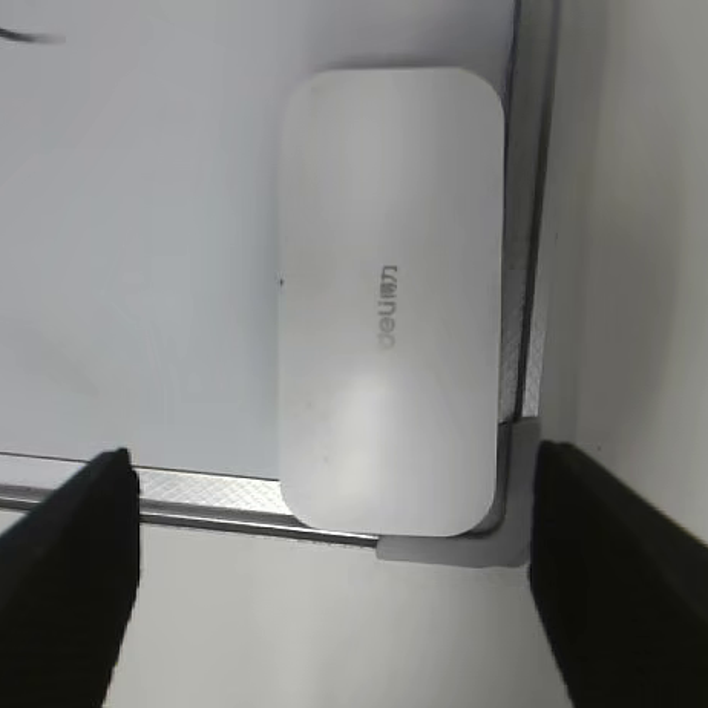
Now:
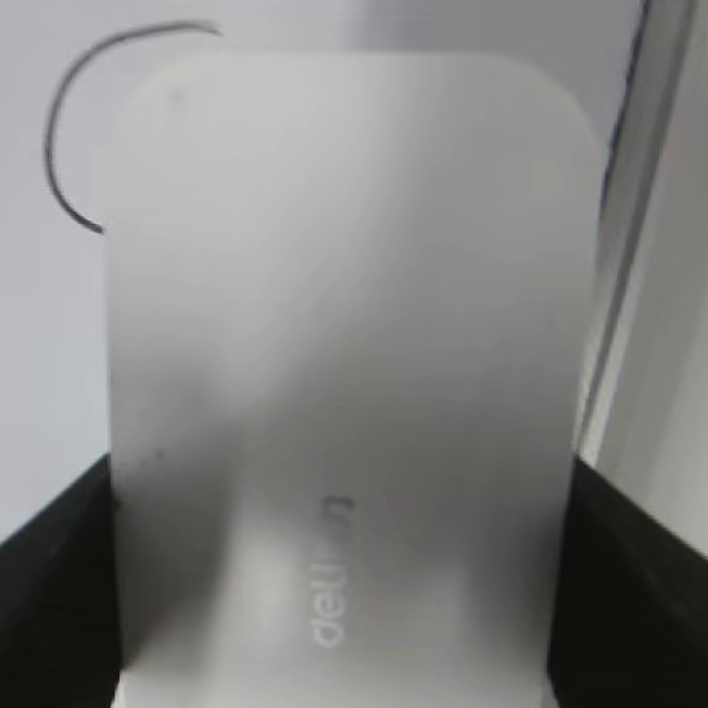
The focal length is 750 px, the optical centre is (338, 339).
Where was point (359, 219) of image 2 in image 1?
out of view
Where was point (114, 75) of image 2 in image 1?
out of view
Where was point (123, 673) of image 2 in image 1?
moved
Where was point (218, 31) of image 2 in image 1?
out of view
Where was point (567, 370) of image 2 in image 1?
moved
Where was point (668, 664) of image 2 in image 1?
on the gripper
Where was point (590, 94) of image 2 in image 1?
out of view
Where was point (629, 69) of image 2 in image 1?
out of view
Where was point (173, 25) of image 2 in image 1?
out of view
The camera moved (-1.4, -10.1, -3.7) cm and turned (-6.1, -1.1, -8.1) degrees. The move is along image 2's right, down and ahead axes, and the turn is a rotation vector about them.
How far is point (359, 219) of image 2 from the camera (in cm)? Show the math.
Same point in image 1: out of view, so can't triangulate
Depth by eye: about 9.1 cm
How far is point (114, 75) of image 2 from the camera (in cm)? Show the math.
Same point in image 1: out of view, so can't triangulate
Depth by eye: about 25.7 cm
